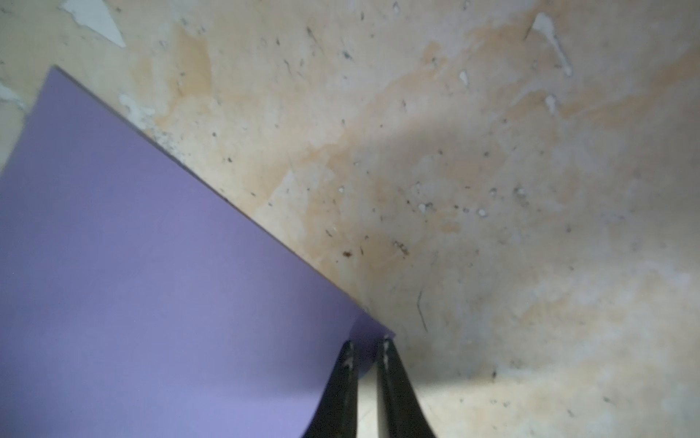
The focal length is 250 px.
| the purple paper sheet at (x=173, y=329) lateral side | left |
